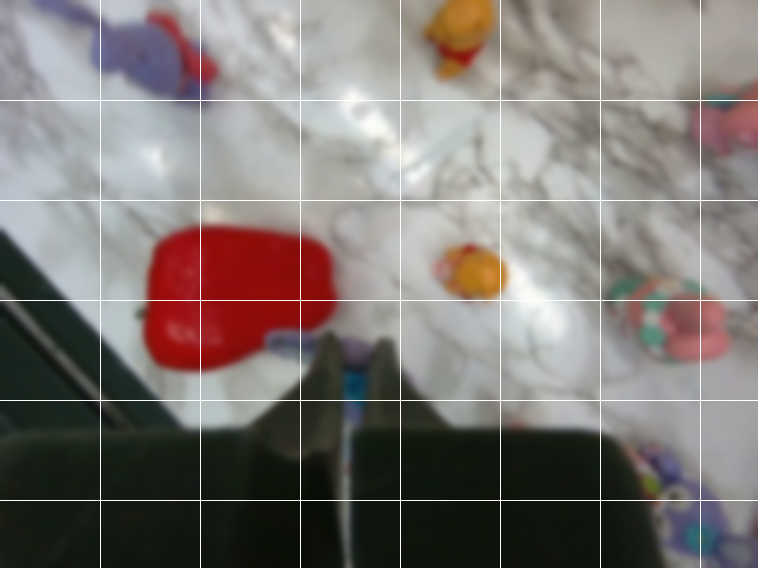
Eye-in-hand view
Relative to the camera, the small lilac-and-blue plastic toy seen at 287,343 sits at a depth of 6.4 in.
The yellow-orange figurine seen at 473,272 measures 1.0 in across.
